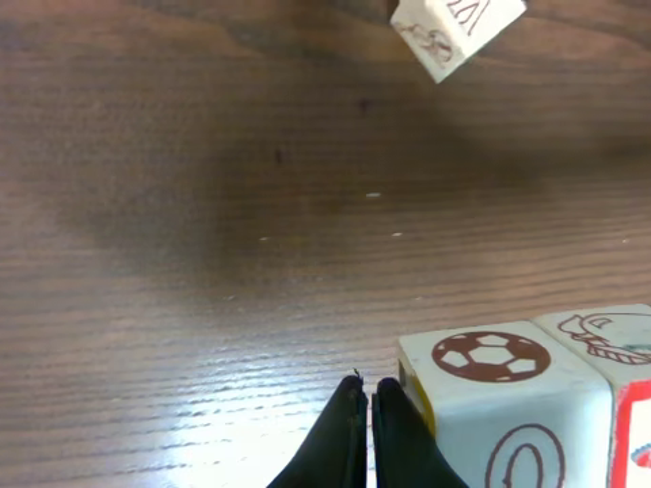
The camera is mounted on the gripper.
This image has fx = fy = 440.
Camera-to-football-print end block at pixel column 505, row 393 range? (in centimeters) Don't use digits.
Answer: Eight centimetres
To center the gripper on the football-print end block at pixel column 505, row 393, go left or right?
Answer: Right
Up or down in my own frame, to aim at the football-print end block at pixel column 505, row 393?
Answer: Up
